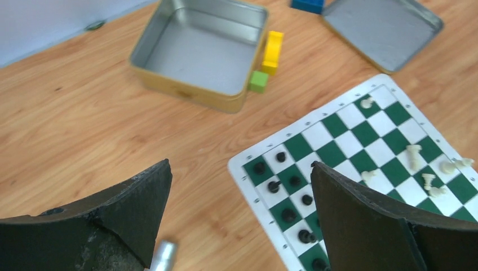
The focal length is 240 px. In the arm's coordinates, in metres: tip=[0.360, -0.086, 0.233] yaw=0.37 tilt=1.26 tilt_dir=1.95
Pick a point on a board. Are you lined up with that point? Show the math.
Board: at (354, 138)
Spot straight below the gripper: (240, 204)
Gap right in the image ≈ 0.183 m
Gap up in the image ≈ 0.107 m
Image right, in the arm's axes = (cos(yaw), sin(yaw)) = (cos(0.37), sin(0.37)) = (0.932, 0.362)
Image up, in the arm's axes = (-sin(yaw), cos(yaw)) = (-0.362, 0.932)
Move = gap right * image right + gap up * image up = 0.183 * (0.932, 0.362) + 0.107 * (-0.362, 0.932) = (0.132, 0.166) m
New position = tip + move = (0.360, -0.086) + (0.132, 0.166) = (0.492, 0.080) m
Distance to move = sqrt(0.132^2 + 0.166^2) = 0.212 m
Lined up (within 0.02 m)? 0.212 >= 0.02, so no
